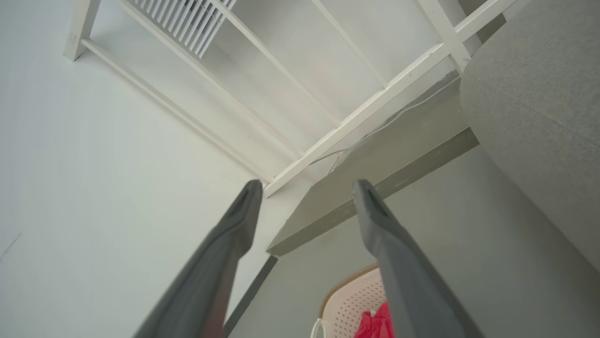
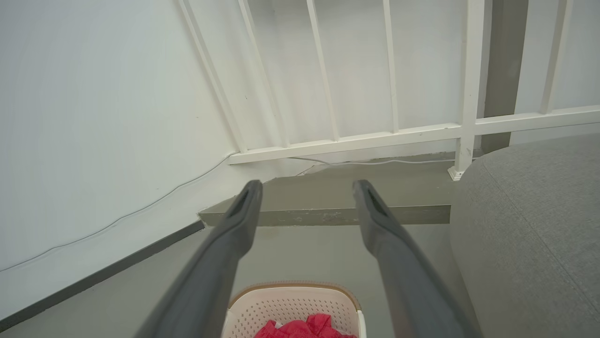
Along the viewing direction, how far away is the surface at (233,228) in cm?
It's 8.1 centimeters away.
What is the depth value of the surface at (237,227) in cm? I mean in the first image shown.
Depth: 8.2 centimeters.
